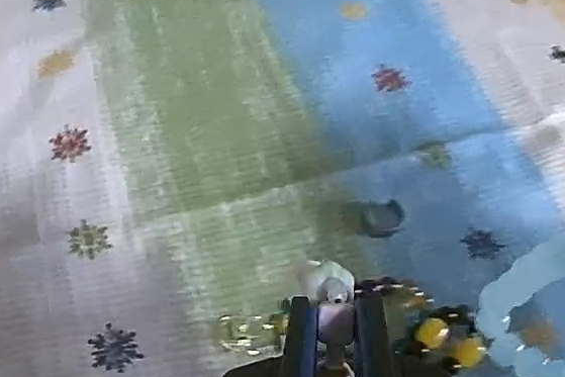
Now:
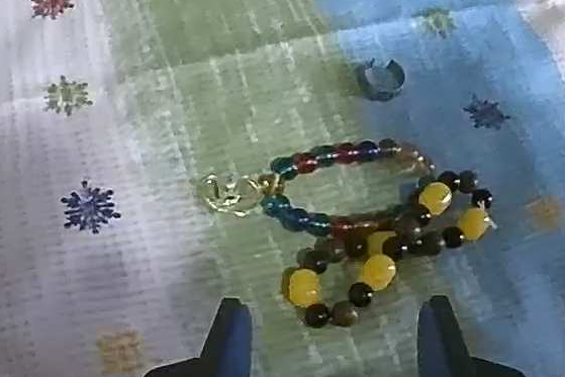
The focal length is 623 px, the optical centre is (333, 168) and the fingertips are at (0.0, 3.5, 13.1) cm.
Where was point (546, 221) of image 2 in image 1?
[539, 345]
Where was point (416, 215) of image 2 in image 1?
[415, 350]
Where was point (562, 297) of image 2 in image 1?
out of view
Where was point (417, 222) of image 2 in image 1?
[416, 356]
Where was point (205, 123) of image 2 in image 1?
[218, 266]
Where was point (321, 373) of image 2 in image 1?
out of view
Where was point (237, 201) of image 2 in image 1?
[249, 340]
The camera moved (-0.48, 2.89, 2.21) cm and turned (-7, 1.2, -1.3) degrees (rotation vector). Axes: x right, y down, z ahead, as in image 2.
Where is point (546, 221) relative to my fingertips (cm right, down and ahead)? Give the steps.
Match in image 1: (539, 345)
Lens distortion: too large to triangulate
Depth by eye ≈ 27.4 cm
Right of the camera ≈ 9.8 cm
Down from the camera ≈ 2.5 cm
Offset = (right, down, depth) - fingertips = (9.8, 2.5, 27.4) - (0.0, 3.5, 13.1) = (9.8, -1.0, 14.3) cm
Between the fingers? no
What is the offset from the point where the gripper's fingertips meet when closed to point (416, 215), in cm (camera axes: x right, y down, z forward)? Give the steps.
Match in image 1: (415, 350)
Lens distortion: too large to triangulate
Depth by eye ≈ 25.2 cm
Right of the camera = (x - centre x) · depth / focal length = (416 - 333) · 25.2 / 623 = 3.4 cm
Down from the camera = (y - centre y) · depth / focal length = (215 - 168) · 25.2 / 623 = 1.9 cm
Offset = (right, down, depth) - fingertips = (3.4, 1.9, 25.2) - (0.0, 3.5, 13.1) = (3.4, -1.6, 12.1) cm
Between the fingers? no
